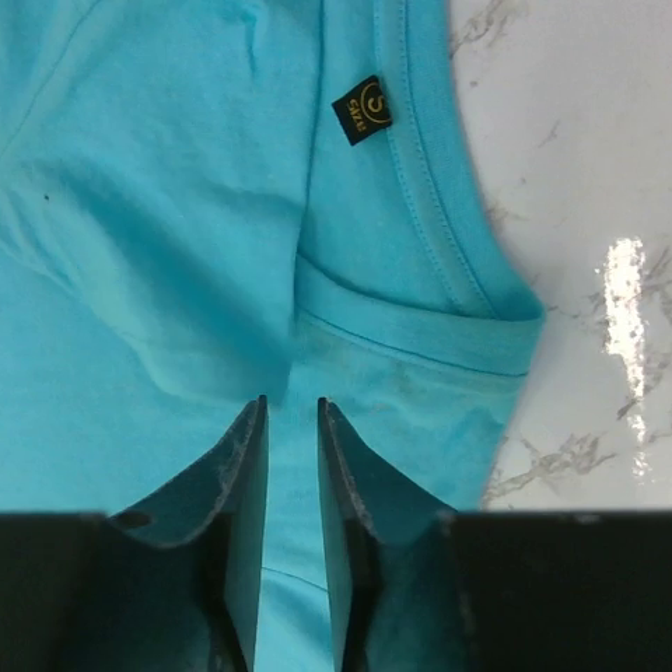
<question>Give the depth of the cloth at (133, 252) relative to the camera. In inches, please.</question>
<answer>8.7</answer>
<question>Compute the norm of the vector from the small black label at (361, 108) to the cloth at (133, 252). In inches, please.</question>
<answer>4.2</answer>
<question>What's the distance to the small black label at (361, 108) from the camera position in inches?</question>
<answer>6.9</answer>
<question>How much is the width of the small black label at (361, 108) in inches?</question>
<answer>0.6</answer>
